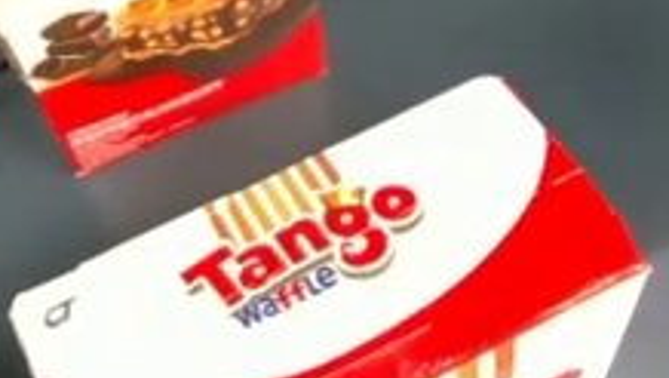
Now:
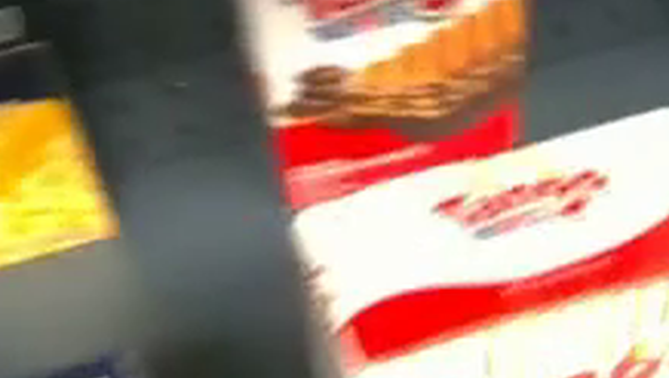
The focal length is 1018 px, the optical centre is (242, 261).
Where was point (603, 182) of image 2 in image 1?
[410, 203]
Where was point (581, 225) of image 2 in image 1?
[382, 280]
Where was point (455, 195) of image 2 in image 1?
[214, 248]
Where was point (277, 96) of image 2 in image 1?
[23, 59]
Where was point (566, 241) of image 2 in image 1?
[361, 309]
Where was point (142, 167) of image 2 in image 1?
out of view
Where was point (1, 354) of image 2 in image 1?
out of view
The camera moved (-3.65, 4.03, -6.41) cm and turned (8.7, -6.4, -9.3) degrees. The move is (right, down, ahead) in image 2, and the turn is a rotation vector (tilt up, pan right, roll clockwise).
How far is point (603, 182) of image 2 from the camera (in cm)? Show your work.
Same point in image 1: (410, 203)
Lens distortion: small
Without the rotation = (410, 203) rotated by (-8.7, 6.4, 9.3) degrees = (525, 396)
Disparity in y = 396 - 182 = 214 px
Pixels from centre = 396 - 261 = 135 px
Depth = (focal length * move down - pixels from centre * move ahead) / disparity = (1018 * 4.03 - 135 * (-6.41)) / 214 = (4102.54 - (-865.35)) / 214 = 4967.89 / 214 = 23.2 cm
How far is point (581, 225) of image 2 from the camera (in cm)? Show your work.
Same point in image 1: (382, 280)
Lens distortion: small
Without the rotation = (382, 280) rotated by (-8.7, 6.4, 9.3) degrees = (485, 471)
Disparity in y = 471 - 225 = 246 px
Pixels from centre = 471 - 261 = 210 px
Depth = (focal length * move down - pixels from centre * move ahead) / disparity = (1018 * 4.03 - 210 * (-6.41)) / 246 = (4102.54 - (-1346.1)) / 246 = 5448.64 / 246 = 22.1 cm
